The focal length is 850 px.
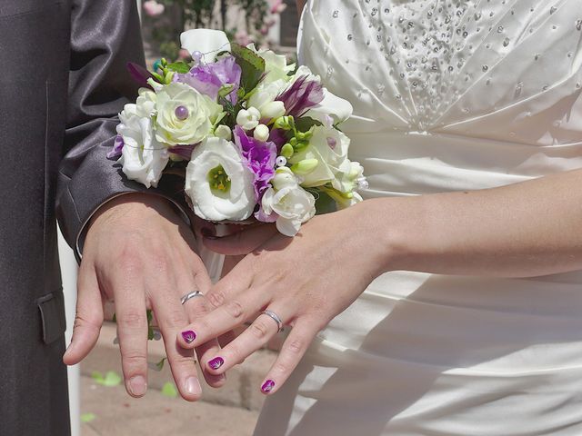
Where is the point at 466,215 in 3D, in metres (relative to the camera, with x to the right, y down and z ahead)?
(0.30, 0.00, 1.44)

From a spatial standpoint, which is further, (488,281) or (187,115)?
(488,281)

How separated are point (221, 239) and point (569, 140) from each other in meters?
0.70

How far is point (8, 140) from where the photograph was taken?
1706mm

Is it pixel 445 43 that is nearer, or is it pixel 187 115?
pixel 187 115

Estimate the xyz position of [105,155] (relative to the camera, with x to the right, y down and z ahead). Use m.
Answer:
(-0.36, -0.12, 1.67)

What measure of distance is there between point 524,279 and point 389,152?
0.37 m

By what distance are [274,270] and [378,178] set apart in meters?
0.47

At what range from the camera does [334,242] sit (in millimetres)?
1406

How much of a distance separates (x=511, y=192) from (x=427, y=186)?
0.89 ft

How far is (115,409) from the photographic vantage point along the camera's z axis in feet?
15.4

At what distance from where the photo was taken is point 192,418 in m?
4.55

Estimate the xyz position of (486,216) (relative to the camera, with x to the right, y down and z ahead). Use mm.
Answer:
(332, -2, 1443)

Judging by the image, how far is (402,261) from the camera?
1.43 meters

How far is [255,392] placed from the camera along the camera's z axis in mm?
4504

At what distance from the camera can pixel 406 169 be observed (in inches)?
68.2

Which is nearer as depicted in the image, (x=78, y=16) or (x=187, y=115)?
(x=187, y=115)

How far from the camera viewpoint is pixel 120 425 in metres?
4.50

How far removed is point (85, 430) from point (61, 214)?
116 inches

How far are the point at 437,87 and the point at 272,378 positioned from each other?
2.33 ft

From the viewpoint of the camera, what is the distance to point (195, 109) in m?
1.40
